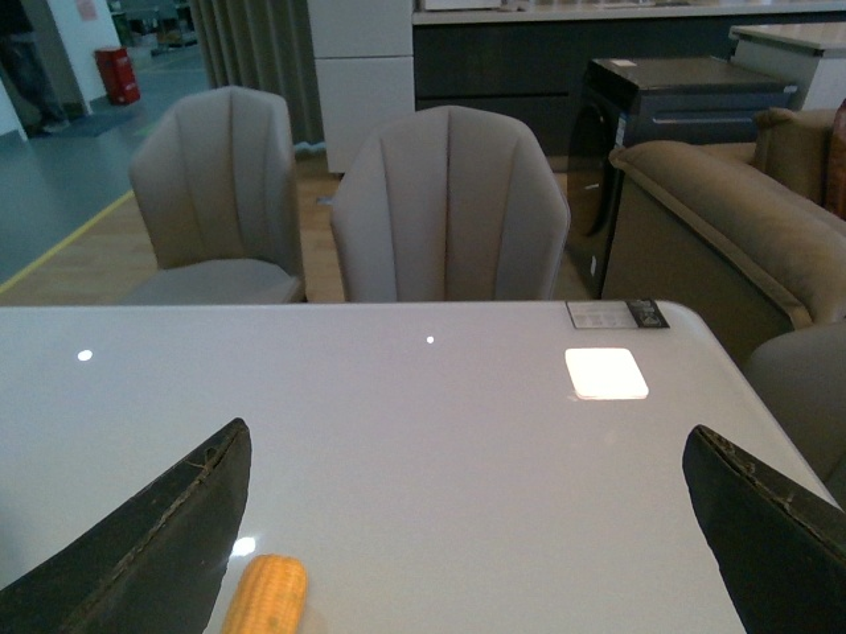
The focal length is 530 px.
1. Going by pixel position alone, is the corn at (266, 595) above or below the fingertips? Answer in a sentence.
In the picture, the corn at (266, 595) is below the fingertips.
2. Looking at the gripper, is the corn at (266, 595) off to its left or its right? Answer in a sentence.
Horizontally, the corn at (266, 595) is offset from the gripper to the left.
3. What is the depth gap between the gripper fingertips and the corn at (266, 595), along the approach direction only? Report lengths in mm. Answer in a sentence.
Counting only the direction the gripper points, the corn at (266, 595) is ahead of the jaw tips by 155 mm.
